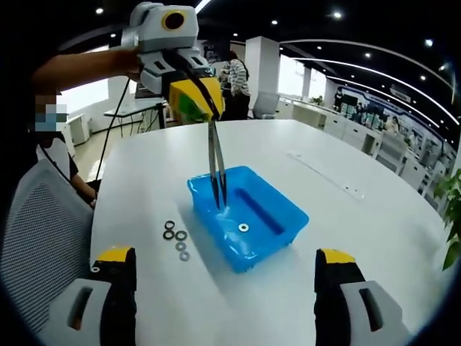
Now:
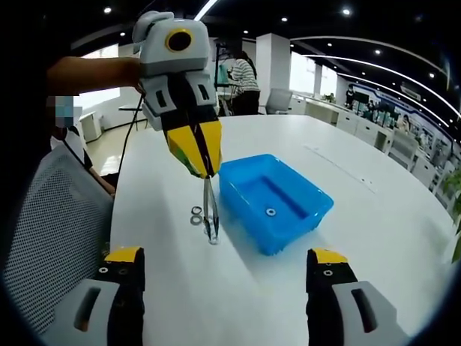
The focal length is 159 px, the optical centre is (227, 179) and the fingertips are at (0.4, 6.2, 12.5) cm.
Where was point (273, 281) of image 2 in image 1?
[243, 298]
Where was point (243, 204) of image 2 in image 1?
[214, 220]
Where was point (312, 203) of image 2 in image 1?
[287, 218]
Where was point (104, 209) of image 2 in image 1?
[84, 222]
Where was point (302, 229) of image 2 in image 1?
[275, 245]
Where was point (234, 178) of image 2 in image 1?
[207, 191]
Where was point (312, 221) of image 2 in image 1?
[286, 237]
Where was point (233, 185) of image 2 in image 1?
[206, 199]
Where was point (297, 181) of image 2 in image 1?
[272, 195]
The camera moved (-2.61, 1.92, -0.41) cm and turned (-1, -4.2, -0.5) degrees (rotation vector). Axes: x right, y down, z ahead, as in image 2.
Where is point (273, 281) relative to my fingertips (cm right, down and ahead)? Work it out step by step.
Same point in image 1: (243, 298)
Lens distortion: too large to triangulate
Estimated depth ≈ 15.5 cm
Right of the camera ≈ 5.4 cm
Down from the camera ≈ 12.1 cm
Offset = (right, down, depth) - fingertips = (5.4, 12.1, 15.5) - (0.4, 6.2, 12.5) = (5.0, 5.9, 3.0) cm
Between the fingers? no
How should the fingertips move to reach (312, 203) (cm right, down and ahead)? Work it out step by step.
Same point in image 1: (287, 218)
Lens distortion: large, but it has little effect on this depth
Corrected for the turn = (287, 218) rotated by (1, 4.2, 0.5) degrees = (300, 217)
Parallax in y = 217 - 203 = 14 px
Pixels from centre = 217 - 179 = 38 px
Depth = (focal length · move down - pixels from centre · move ahead) / parallax = (159 · 1.92 - 38 · (-0.41)) / 14 = (305.28 - (-15.58)) / 14 = 320.86 / 14 = 22.9 cm
Right of the camera ≈ 13.7 cm
Down from the camera ≈ 3.8 cm
Offset = (right, down, depth) - fingertips = (13.7, 3.8, 22.9) - (0.4, 6.2, 12.5) = (13.3, -2.4, 10.4) cm
Between the fingers? no
